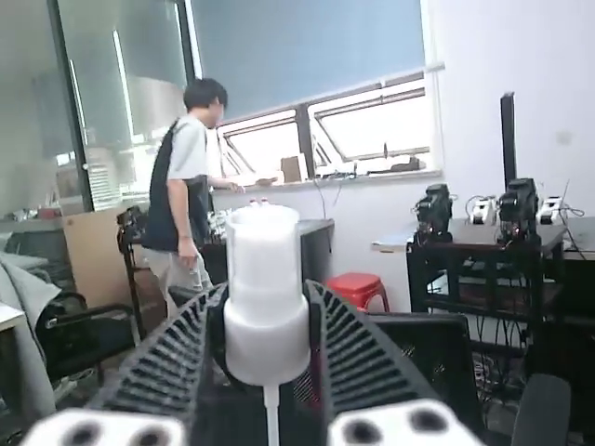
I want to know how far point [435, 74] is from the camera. 213.2 centimetres
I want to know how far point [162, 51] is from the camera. 315.3 centimetres
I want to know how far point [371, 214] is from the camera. 248.4 centimetres
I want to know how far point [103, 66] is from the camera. 292.9 centimetres
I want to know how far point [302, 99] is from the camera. 267.0 centimetres
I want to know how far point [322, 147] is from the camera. 265.5 centimetres
